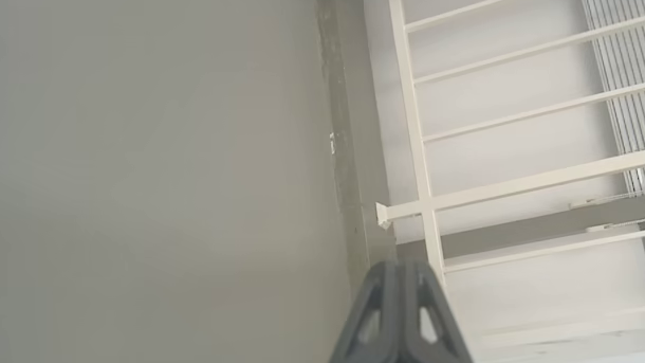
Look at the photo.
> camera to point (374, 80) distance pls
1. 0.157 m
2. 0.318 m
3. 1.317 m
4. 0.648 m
3
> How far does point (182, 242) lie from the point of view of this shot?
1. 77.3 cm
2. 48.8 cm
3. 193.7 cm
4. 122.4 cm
1
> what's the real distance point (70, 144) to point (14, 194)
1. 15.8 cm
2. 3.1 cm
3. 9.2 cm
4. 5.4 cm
3
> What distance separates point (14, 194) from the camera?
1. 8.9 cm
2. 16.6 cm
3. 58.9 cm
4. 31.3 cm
3
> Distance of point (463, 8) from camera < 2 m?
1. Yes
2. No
1
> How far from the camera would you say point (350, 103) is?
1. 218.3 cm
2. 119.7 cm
2
